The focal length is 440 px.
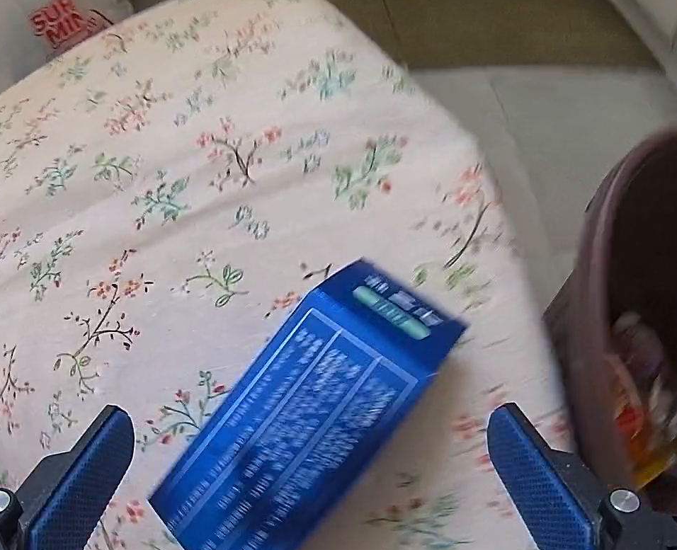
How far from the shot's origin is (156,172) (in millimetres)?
248

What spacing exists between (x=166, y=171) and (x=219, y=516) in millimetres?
198

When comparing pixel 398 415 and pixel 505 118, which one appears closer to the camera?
pixel 398 415

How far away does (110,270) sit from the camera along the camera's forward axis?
22.6 cm

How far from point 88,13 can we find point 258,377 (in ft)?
2.567

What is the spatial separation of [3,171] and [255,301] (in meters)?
0.273

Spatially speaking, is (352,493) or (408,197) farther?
(408,197)

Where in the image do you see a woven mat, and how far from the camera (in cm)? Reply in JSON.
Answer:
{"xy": [483, 12], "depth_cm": 64.0}

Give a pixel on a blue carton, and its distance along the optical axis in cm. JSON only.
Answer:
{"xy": [309, 435], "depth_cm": 14.0}

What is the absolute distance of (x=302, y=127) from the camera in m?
0.243

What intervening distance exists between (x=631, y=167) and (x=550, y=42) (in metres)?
0.582

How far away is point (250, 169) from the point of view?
0.237m

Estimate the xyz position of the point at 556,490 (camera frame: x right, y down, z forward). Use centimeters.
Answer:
(4.4, 4.2, 7.2)

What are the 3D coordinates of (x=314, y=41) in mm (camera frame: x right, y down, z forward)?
(-15, -165, 277)

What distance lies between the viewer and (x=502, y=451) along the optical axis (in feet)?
0.322

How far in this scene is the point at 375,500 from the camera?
16.4 cm

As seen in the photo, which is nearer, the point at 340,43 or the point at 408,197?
the point at 408,197

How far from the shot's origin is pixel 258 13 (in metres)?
0.304

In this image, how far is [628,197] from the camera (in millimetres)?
182
